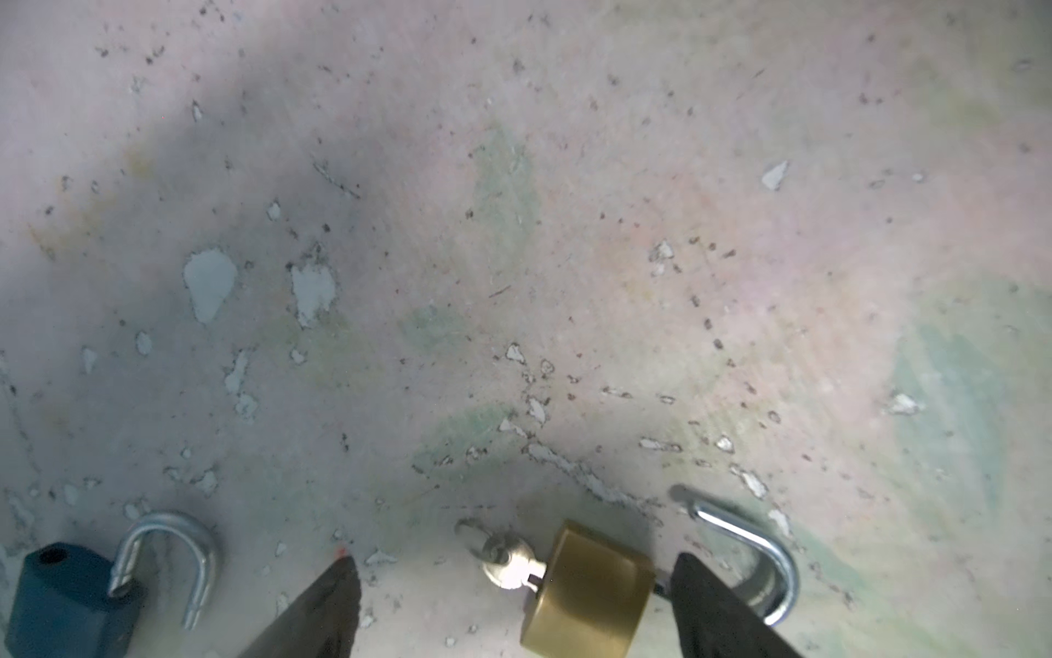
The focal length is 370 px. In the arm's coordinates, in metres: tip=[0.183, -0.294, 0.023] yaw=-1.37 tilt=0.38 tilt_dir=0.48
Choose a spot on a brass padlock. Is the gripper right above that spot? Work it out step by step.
Brass padlock: pixel (593, 585)
Going straight down, the gripper lands at: (514, 535)
Gap right in the image ≈ 0.022 m
Gap up in the image ≈ -0.008 m
Image right, in the arm's axes = (cos(yaw), sin(yaw)) = (cos(-1.37), sin(-1.37)) = (0.199, -0.980)
Image up, in the arm's axes = (-sin(yaw), cos(yaw)) = (0.980, 0.199)
Move = gap right × image right + gap up × image up = 0.022 × (0.199, -0.980) + (-0.008) × (0.980, 0.199) = (-0.003, -0.023) m
New position = tip + move = (0.183, -0.294) + (-0.003, -0.023) = (0.180, -0.317) m
Distance to move = √((-0.003)² + (-0.023)²) = 0.023 m
Lined up (within 0.02 m)? 0.023 ≥ 0.02, so no
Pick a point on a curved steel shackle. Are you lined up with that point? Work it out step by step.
Curved steel shackle: pixel (184, 526)
Going straight down, the gripper lands at: (514, 535)
Gap right in the image ≈ -0.109 m
Gap up in the image ≈ -0.002 m
Image right, in the arm's axes = (cos(yaw), sin(yaw)) = (cos(-1.37), sin(-1.37)) = (0.199, -0.980)
Image up, in the arm's axes = (-sin(yaw), cos(yaw)) = (0.980, 0.199)
Move = gap right × image right + gap up × image up = -0.109 × (0.199, -0.980) + (-0.002) × (0.980, 0.199) = (-0.024, 0.106) m
New position = tip + move = (0.183, -0.294) + (-0.024, 0.106) = (0.159, -0.188) m
Distance to move = √((-0.024)² + 0.106²) = 0.109 m
Lined up (within 0.02 m)? 0.109 ≥ 0.02, so no
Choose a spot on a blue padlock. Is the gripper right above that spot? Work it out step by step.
Blue padlock: pixel (78, 595)
Going straight down, the gripper lands at: (514, 535)
Gap right in the image ≈ -0.145 m
Gap up in the image ≈ -0.024 m
Image right, in the arm's axes = (cos(yaw), sin(yaw)) = (cos(-1.37), sin(-1.37)) = (0.199, -0.980)
Image up, in the arm's axes = (-sin(yaw), cos(yaw)) = (0.980, 0.199)
Move = gap right × image right + gap up × image up = -0.145 × (0.199, -0.980) + (-0.024) × (0.980, 0.199) = (-0.052, 0.137) m
New position = tip + move = (0.183, -0.294) + (-0.052, 0.137) = (0.131, -0.157) m
Distance to move = √((-0.052)² + 0.137²) = 0.147 m
Lined up (within 0.02 m)? 0.147 ≥ 0.02, so no
